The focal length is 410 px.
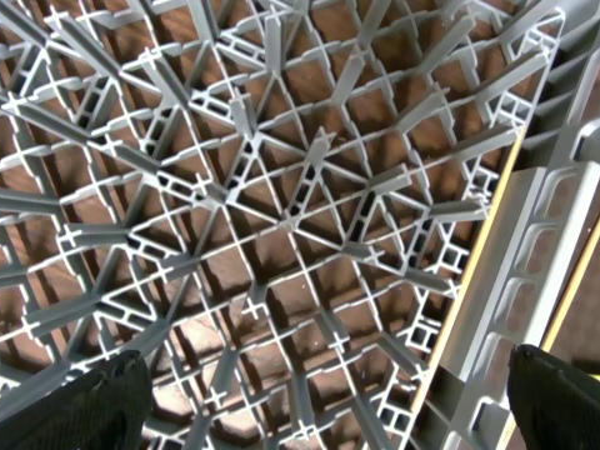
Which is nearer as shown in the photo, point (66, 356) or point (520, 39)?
point (66, 356)

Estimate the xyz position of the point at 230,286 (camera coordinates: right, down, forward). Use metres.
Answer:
(-0.053, 0.047, 0.315)

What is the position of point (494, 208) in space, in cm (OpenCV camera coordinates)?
(15.5, -1.4, 31.3)

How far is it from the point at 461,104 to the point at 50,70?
0.315 meters

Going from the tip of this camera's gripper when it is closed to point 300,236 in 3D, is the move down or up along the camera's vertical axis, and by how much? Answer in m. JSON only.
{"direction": "up", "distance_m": 0.025}

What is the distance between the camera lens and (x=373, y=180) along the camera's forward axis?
312 mm

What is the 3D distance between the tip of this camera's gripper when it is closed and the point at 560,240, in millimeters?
210

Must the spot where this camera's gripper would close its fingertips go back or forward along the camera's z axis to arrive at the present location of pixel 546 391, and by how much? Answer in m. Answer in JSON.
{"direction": "back", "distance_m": 0.018}

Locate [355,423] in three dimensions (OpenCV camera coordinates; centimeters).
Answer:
(4.5, 15.9, 32.3)

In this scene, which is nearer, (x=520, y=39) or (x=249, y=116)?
(x=249, y=116)

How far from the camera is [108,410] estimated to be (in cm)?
8.1

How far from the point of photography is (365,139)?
0.309 meters

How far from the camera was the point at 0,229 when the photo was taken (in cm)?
29.8

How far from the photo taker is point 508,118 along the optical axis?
320mm

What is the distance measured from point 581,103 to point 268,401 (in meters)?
0.320

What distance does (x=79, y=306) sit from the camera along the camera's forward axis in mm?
276

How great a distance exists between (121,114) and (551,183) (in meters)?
0.314

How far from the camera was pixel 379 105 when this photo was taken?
0.323 metres

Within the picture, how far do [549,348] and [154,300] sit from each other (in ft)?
1.059

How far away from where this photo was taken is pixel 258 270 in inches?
12.47

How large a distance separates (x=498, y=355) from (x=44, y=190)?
13.03 inches

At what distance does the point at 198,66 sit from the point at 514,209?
25.9cm

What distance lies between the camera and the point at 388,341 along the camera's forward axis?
29.5 centimetres

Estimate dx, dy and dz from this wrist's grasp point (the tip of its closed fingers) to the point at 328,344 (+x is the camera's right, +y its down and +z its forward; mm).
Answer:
(16, 53, 200)
